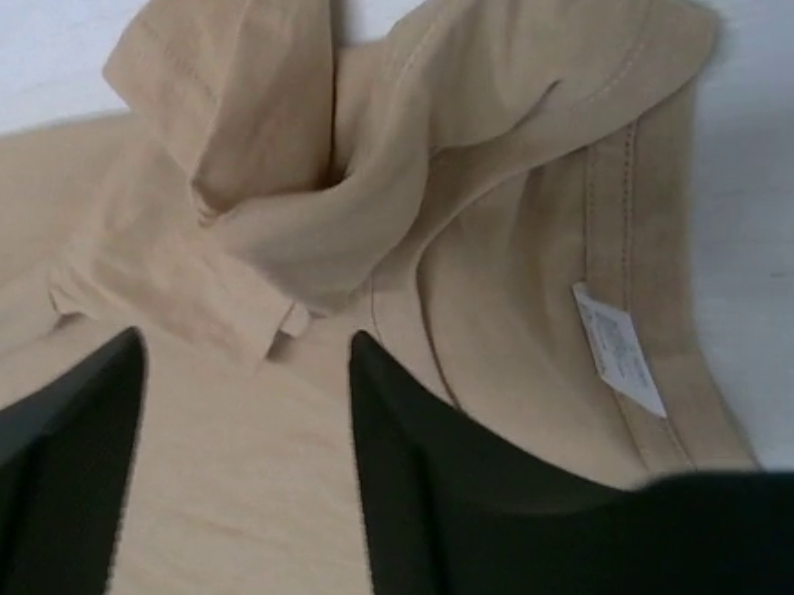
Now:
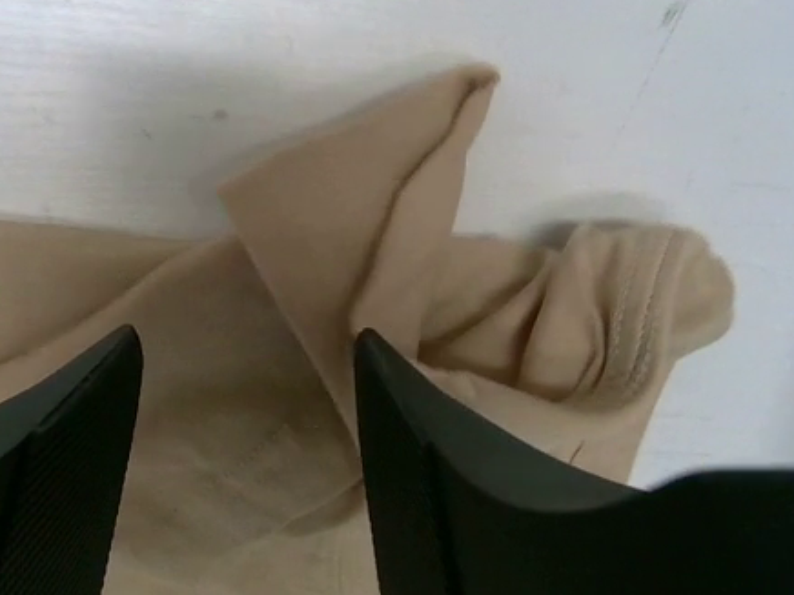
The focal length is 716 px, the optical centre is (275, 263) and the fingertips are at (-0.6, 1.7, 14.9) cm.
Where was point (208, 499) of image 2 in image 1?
[227, 300]
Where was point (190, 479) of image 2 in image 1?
[208, 284]
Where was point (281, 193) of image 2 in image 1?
[148, 58]
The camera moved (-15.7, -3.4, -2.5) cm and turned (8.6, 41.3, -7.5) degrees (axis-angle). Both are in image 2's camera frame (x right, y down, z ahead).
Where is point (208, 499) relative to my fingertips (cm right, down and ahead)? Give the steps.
Same point in image 1: (227, 300)
Lens distortion: small
Corrected for the turn = (227, 300) rotated by (-8.6, -41.3, 7.5) degrees = (-472, 399)
Disparity in x = -472 − 208 = -680 px
Pixels from centre = -472 − 275 = -747 px
Depth = (focal length × move right − pixels from centre × move ahead) / disparity = (716 × (-15.7) − (-747) × (-2.5)) / (-680) = (-11241.2 − 1867.5) / (-680) = -13108.7 / (-680) = 19.3 cm
Right of the camera = (x − centre x) × depth / focal length = (208 − 275) × 19.3 / 716 = -1.8 cm
Down from the camera = (y − centre y) × depth / focal length = (499 − 263) × 19.3 / 716 = 6.4 cm
From the fingertips = (right, down, depth) − fingertips = (-1.8, 6.4, 19.3) − (-0.6, 1.7, 14.9) = (-1.2, 4.7, 4.4) cm
Between the fingers? no
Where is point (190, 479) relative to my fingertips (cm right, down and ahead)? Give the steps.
Same point in image 1: (208, 284)
Lens distortion: small
Corrected for the turn = (208, 284) rotated by (-8.6, -41.3, 7.5) degrees = (-506, 374)
Disparity in x = -506 − 190 = -696 px
Pixels from centre = -506 − 275 = -781 px
Depth = (focal length × move right − pixels from centre × move ahead) / disparity = (716 × (-15.7) − (-781) × (-2.5)) / (-696) = (-11241.2 − 1952.5) / (-696) = -13193.7 / (-696) = 19.0 cm
Right of the camera = (x − centre x) × depth / focal length = (190 − 275) × 19.0 / 716 = -2.3 cm
Down from the camera = (y − centre y) × depth / focal length = (479 − 263) × 19.0 / 716 = 5.7 cm
From the fingertips = (right, down, depth) − fingertips = (-2.3, 5.7, 19.0) − (-0.6, 1.7, 14.9) = (-1.7, 4.0, 4.1) cm
Between the fingers? no
